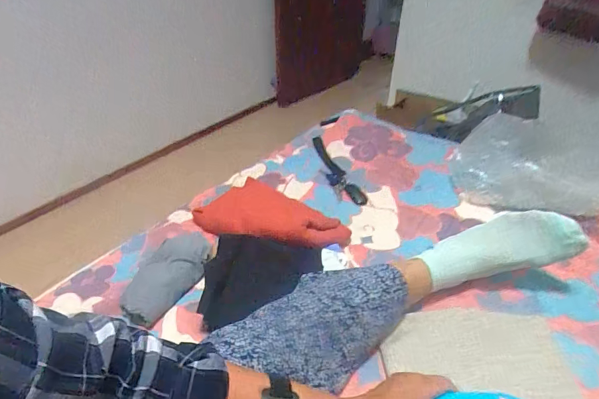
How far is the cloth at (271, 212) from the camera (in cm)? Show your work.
Endpoints: (191, 212), (351, 233)
Actual span ≈ 29.7 cm
Span in the image = √((351 - 191)² + (233 - 212)²) = 161 px
Focal length ≈ 390 px
Depth = focal length · actual span / span in the image = 390 · 29.7 / 161 = 71.9 cm
